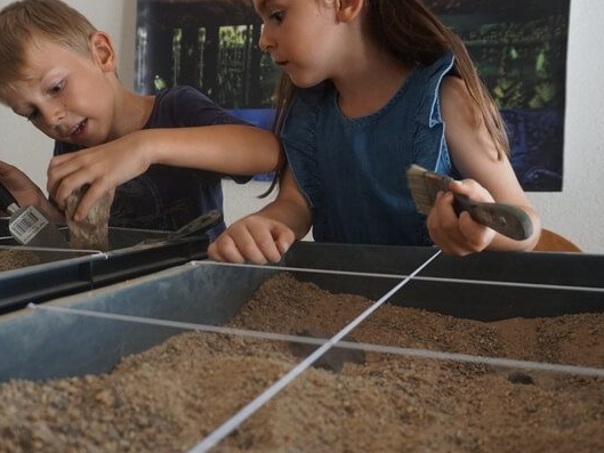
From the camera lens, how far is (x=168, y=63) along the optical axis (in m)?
2.29

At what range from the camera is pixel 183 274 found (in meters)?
0.67

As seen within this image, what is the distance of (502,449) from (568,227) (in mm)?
1720

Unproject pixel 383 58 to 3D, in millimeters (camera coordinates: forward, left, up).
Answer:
(1110, -144, 299)

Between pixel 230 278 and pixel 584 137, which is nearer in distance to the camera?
pixel 230 278

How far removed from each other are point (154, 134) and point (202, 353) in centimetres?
46

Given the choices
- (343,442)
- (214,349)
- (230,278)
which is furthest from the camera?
(230,278)

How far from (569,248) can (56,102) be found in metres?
1.15

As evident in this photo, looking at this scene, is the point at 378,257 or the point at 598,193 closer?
the point at 378,257

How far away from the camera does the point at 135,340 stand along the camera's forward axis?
58 centimetres

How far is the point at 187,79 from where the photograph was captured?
2282 millimetres

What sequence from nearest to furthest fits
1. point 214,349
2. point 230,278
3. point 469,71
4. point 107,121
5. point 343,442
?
point 343,442 → point 214,349 → point 230,278 → point 469,71 → point 107,121

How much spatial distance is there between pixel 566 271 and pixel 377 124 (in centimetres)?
43

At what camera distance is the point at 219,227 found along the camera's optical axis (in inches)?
56.6

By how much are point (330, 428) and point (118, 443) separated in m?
0.14

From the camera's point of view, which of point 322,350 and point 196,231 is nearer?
point 322,350

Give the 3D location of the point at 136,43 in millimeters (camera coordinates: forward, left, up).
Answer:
(2303, 625, 689)

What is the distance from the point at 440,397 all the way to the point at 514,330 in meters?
0.23

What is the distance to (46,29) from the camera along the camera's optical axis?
1.23m

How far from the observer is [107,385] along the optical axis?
49cm

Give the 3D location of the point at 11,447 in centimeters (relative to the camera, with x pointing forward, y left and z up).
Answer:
(39, 18, -14)

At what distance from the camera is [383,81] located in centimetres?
111

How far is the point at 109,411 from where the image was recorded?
447 millimetres
